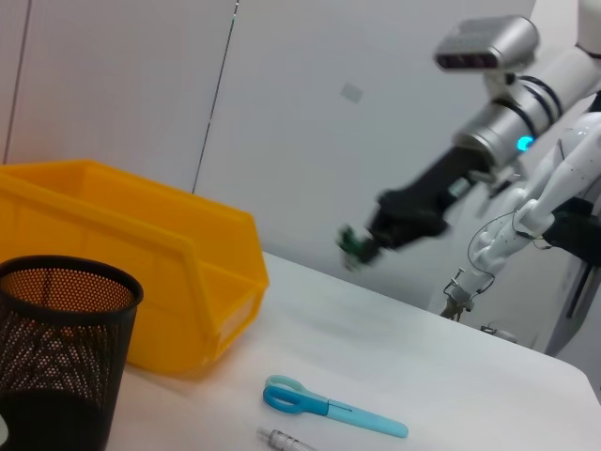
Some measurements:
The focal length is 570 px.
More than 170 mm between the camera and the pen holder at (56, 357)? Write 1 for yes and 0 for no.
1
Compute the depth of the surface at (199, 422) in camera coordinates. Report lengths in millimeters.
415
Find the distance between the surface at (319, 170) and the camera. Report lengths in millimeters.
853
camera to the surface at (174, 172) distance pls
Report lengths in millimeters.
819
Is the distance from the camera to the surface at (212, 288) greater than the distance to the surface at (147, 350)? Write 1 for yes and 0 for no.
1
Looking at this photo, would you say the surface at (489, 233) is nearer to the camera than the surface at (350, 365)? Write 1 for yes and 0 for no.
0
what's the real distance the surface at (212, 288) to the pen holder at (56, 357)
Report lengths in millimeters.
242
